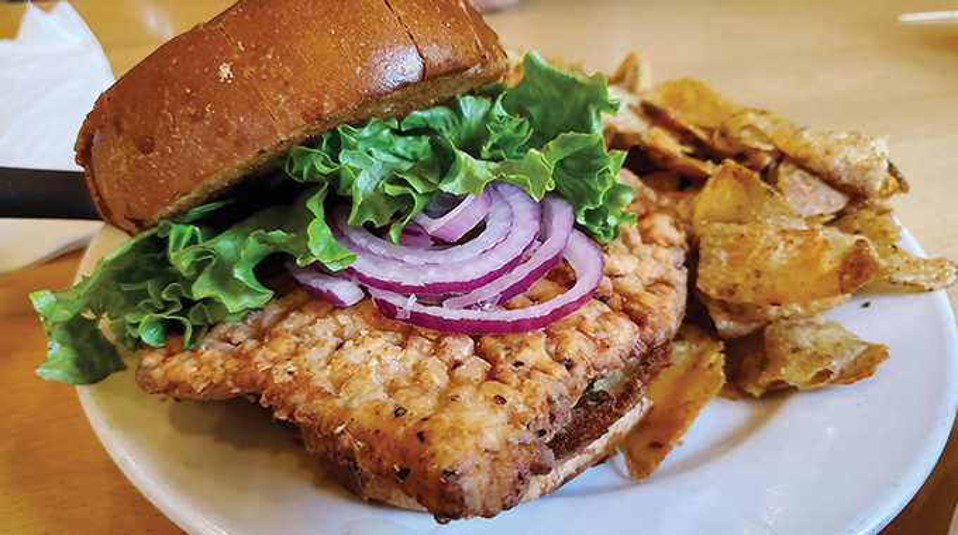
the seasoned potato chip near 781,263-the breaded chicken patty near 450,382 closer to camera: the breaded chicken patty
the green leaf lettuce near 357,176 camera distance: 22.3 centimetres
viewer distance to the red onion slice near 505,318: 21.9 centimetres
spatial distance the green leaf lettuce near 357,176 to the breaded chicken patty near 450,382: 5.9 centimetres
